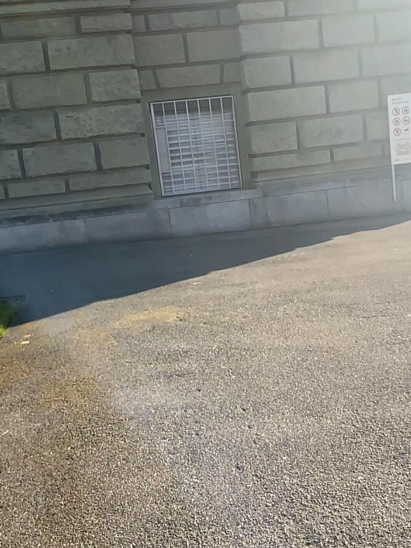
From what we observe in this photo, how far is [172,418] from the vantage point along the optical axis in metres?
3.79

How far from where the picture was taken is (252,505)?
286 cm

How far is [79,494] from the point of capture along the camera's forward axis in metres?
3.10

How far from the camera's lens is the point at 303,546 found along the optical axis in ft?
8.33

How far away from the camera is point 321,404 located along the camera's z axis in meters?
3.76

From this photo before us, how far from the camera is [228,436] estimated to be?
3509mm

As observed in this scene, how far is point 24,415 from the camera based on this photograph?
13.4ft
